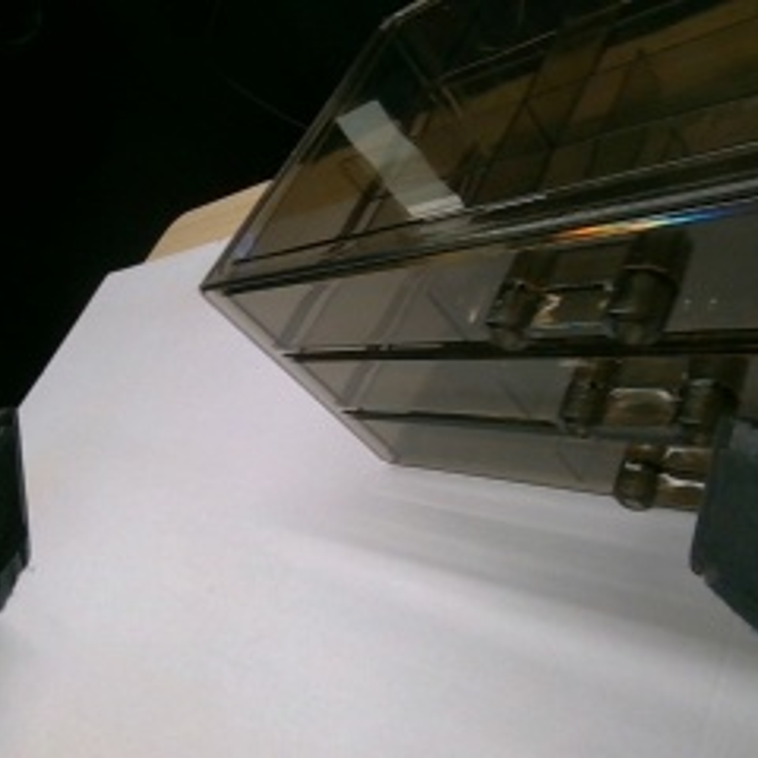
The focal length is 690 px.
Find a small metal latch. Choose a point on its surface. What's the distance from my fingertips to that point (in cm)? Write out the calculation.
Where the fingertips would meet: at (344, 419), depth ≈ 11.2 cm
Small metal latch: at (585, 292), depth ≈ 12.7 cm
Forward = object depth − fingertip depth = 12.7 − 11.2 = 1.5 cm
Right of the fingertips ≈ 4.6 cm
Down from the fingertips ≈ -2.3 cm
Total distance = √(forward² + right² + down²) = √(1.5² + 4.6² + (-2.3)²) = 5.4 cm
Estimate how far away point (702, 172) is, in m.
0.10
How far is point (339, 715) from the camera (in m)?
0.21
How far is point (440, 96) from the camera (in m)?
0.26
